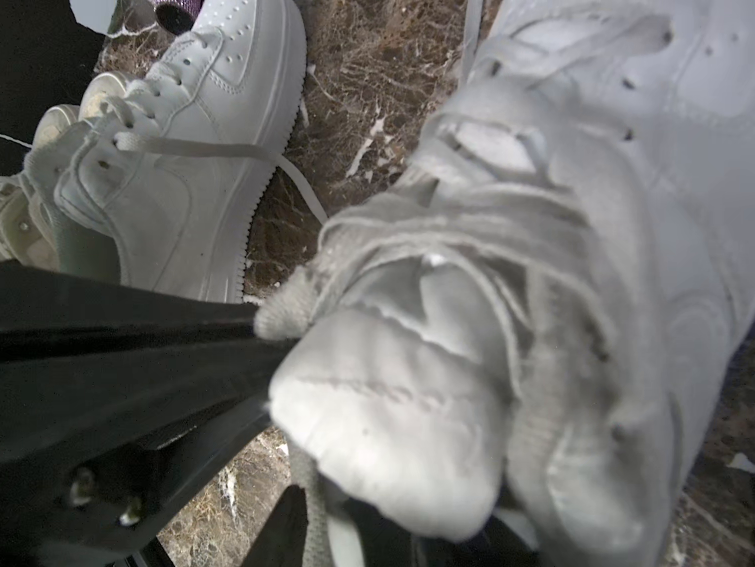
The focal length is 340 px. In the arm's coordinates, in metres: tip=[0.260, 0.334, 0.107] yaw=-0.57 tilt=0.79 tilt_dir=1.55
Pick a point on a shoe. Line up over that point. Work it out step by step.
Shoe: pixel (218, 96)
Going straight down, the gripper lands at: (354, 500)
Gap right in the image ≈ -0.105 m
Gap up in the image ≈ 0.183 m
Image right, in the arm's axes = (cos(yaw), sin(yaw)) = (cos(-0.57), sin(-0.57)) = (0.842, -0.540)
Image up, in the arm's axes = (-sin(yaw), cos(yaw)) = (0.540, 0.842)
Move = gap right * image right + gap up * image up = -0.105 * (0.842, -0.540) + 0.183 * (0.540, 0.842) = (0.010, 0.211) m
Target = tip + move = (0.260, 0.334) + (0.010, 0.211) = (0.270, 0.545) m
Distance to move = sqrt(0.010^2 + 0.211^2) = 0.211 m
Lined up to begin with (within 0.02 m)? 0.211 >= 0.02, so no
